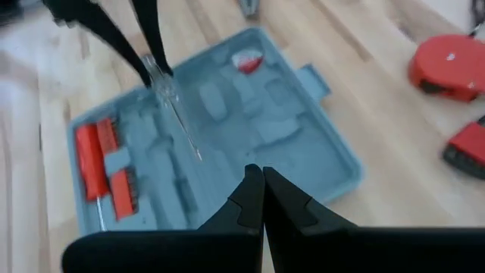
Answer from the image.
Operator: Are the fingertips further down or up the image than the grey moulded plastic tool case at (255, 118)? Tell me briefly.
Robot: In the image, the fingertips appear further down.
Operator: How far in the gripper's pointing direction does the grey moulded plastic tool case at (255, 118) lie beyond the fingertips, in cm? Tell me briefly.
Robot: 14.6 cm from the fingertips.
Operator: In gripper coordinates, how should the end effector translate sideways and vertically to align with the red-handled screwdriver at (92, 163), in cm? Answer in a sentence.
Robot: Move the gripper 16.7 cm left and 6.1 cm down.
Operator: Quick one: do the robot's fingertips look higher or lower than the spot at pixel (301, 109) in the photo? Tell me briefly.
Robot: In the photo, the robot's fingertips appear lower than the spot at pixel (301, 109).
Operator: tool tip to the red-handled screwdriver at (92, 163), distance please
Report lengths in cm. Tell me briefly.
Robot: 22.3 cm.
